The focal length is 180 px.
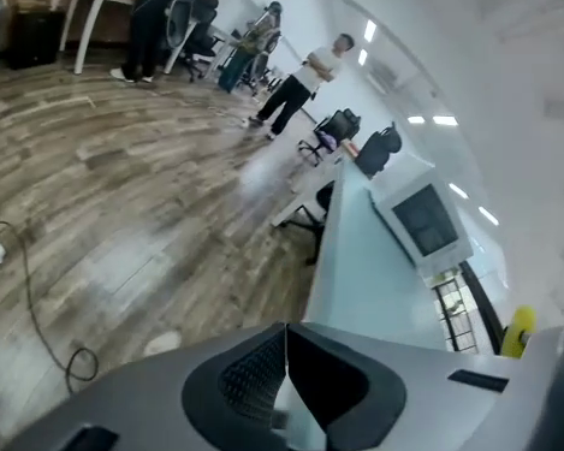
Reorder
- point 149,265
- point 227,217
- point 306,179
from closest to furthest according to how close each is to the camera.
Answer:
1. point 149,265
2. point 227,217
3. point 306,179

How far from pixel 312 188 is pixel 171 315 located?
3.370ft

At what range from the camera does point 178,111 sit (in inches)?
55.89

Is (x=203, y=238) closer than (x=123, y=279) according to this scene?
No

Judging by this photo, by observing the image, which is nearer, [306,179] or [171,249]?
[171,249]

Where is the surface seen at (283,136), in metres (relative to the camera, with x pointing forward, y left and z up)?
(2.917, -0.020, 1.504)

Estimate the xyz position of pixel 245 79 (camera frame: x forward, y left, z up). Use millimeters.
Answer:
(3067, 707, 2895)

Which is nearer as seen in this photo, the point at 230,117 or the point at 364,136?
the point at 230,117

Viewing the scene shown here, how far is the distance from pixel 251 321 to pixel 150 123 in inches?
61.25

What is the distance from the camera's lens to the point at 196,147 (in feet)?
4.34

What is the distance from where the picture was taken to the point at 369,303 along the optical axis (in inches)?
10.51

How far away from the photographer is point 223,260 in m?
0.95

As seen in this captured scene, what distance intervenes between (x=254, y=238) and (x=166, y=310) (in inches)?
27.16

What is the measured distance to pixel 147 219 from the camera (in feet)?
2.55

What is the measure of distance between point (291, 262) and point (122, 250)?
1031 mm

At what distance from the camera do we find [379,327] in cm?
24.7

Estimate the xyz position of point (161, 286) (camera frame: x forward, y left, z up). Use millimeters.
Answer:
(667, 513, -256)

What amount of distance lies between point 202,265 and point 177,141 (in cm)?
99.7

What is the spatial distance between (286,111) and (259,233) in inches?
74.15

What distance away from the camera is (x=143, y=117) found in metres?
1.09

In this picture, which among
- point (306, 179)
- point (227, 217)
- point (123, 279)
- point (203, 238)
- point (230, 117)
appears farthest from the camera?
point (306, 179)

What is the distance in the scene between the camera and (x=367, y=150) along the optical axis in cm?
112.0

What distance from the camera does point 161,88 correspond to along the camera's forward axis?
142.4cm
